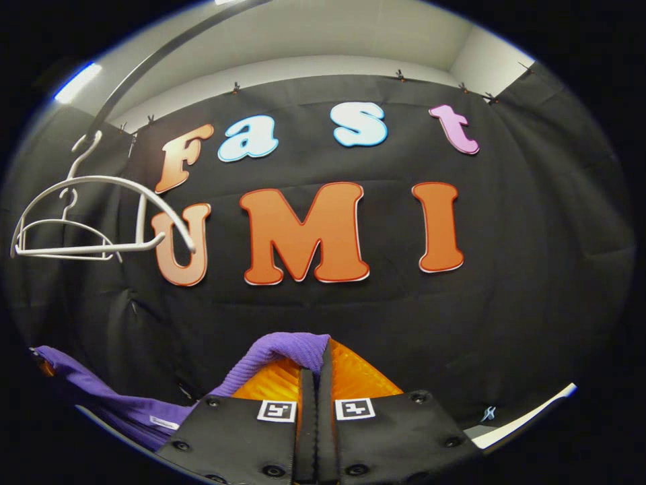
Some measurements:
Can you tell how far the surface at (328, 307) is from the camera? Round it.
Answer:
Roughly 0.60 m.
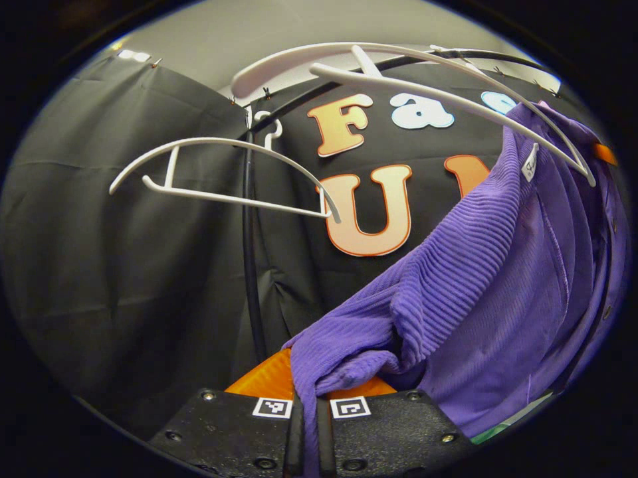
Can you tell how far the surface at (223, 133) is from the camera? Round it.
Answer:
Roughly 0.73 m.
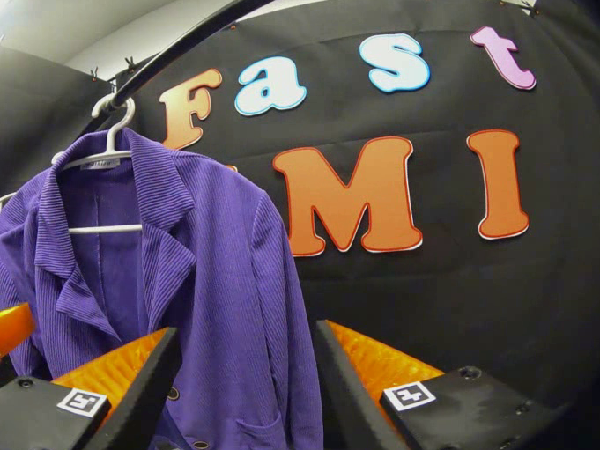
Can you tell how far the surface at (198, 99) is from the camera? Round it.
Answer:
Roughly 0.84 m.
